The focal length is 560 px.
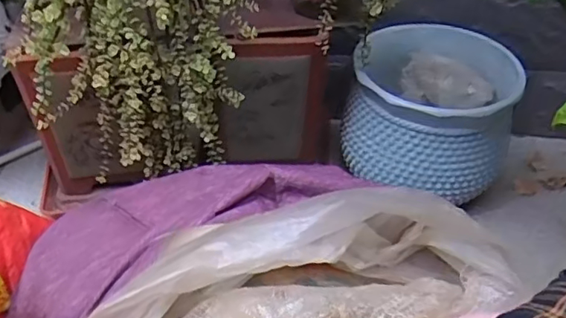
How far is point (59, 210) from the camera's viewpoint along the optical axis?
3.521 feet

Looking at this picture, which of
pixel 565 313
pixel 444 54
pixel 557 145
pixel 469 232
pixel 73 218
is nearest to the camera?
pixel 565 313

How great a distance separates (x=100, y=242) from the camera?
62.0 centimetres

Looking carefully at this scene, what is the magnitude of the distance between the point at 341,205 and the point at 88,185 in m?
0.73

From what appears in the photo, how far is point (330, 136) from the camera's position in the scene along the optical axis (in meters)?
1.36

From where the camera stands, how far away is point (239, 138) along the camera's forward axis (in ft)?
3.49

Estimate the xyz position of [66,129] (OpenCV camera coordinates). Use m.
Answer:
(-0.377, -0.051, 0.966)

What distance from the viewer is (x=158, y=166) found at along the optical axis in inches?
39.63

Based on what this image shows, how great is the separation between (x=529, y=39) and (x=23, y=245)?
3.620ft

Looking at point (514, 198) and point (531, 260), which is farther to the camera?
point (514, 198)

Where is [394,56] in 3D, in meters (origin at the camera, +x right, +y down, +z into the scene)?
(0.229, -0.212, 1.156)

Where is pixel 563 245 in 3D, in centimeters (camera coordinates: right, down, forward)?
(54.2, 16.7, 109.5)

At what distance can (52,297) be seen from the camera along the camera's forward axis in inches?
22.51

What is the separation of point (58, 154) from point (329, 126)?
25.05 inches

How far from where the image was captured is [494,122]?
1.00 metres

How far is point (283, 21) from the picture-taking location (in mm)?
967

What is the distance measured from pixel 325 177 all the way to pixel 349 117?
0.51 m

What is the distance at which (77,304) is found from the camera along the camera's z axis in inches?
21.83

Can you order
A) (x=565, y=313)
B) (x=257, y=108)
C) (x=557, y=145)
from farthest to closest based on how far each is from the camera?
(x=557, y=145), (x=257, y=108), (x=565, y=313)

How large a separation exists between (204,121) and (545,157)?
81.2cm

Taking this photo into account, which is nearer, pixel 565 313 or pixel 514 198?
pixel 565 313

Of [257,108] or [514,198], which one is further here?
[514,198]

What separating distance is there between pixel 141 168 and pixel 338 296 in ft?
2.03
